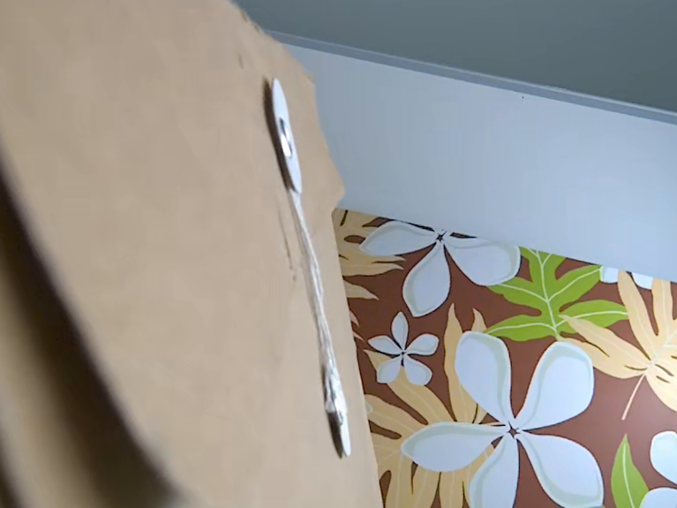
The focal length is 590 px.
1. What distance separates the point at [567, 222] from the camera?
90.0 centimetres.
2. Tell me the distance from the camera to the point at [602, 454].
72.7 centimetres.
3. Is the point at [545, 216] set back farther from the camera than the point at [537, 494]? (Y/N)
Y.
